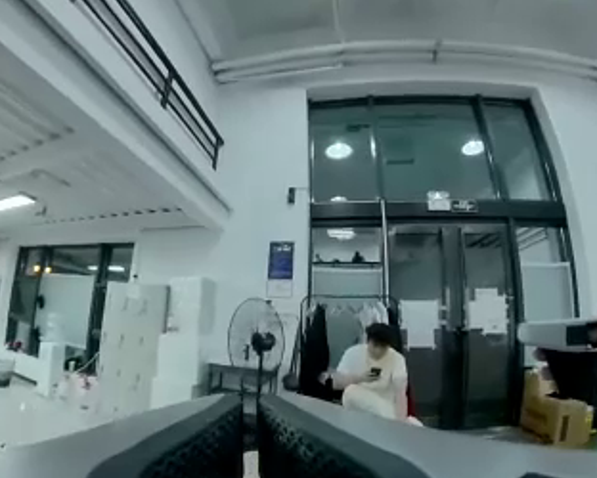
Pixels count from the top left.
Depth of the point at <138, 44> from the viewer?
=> Maybe 2.16 metres.
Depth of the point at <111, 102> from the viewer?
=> Maybe 1.67 metres.
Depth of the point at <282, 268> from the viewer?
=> Maybe 3.57 metres.
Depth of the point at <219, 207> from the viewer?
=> Maybe 3.60 metres.
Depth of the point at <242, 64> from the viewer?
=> Maybe 4.06 metres.
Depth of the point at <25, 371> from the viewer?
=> Maybe 3.48 metres.
